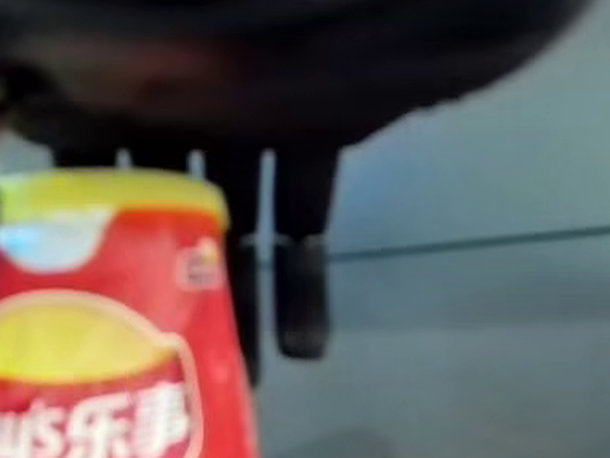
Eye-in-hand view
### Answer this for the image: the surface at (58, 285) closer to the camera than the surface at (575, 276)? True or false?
true

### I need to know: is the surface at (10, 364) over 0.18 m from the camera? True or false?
false

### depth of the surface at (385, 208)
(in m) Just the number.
0.273

